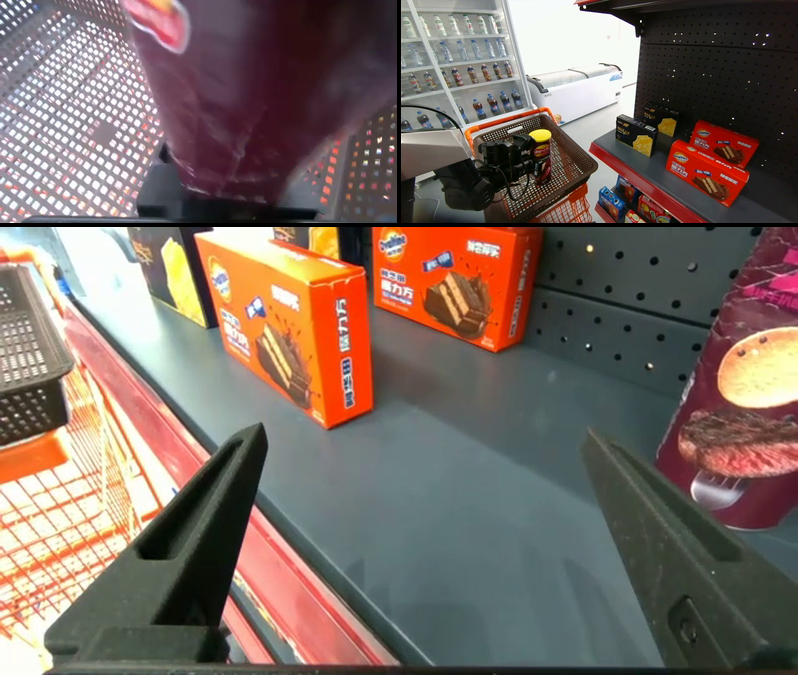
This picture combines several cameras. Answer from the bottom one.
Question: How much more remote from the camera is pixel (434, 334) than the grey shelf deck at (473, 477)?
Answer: 0.156 m

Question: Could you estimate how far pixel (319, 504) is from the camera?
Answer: 0.228 m

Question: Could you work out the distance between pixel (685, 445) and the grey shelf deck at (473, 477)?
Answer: 0.114 m

